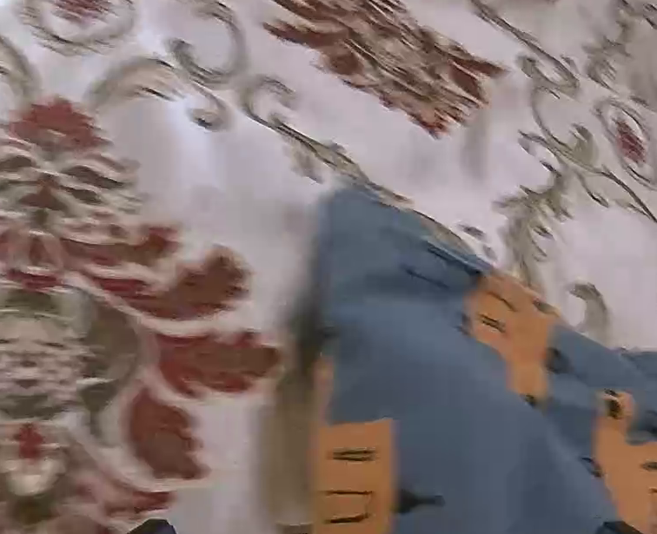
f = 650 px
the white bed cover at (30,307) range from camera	19 centimetres
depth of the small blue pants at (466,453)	19 centimetres
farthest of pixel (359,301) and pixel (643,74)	pixel (643,74)
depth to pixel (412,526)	17 centimetres
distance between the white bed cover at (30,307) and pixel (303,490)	10 centimetres
